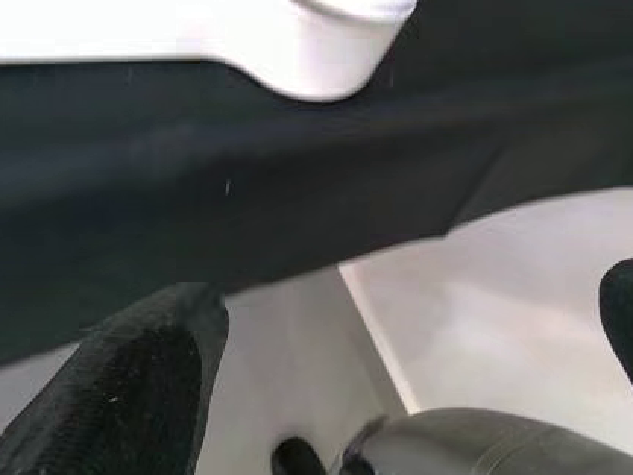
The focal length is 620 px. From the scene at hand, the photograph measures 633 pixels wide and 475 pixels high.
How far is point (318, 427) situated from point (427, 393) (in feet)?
0.511

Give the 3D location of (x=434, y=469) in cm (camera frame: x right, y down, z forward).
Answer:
(7.5, 14.6, 39.1)

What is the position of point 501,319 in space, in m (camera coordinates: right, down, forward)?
(0.188, 0.083, 0.620)

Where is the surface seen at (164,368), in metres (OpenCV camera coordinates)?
(-0.019, 0.016, 0.082)

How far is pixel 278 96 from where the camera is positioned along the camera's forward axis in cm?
19.8

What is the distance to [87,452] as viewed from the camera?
68mm

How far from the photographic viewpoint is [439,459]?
0.390 meters

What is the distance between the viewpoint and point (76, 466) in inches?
2.62

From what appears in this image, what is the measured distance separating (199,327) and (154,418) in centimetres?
1.7

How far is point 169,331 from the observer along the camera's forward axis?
0.277 ft

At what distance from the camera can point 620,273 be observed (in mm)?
95

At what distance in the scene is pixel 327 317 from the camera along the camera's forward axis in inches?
35.45

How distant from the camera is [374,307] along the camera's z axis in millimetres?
830

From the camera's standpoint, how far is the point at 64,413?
0.070m
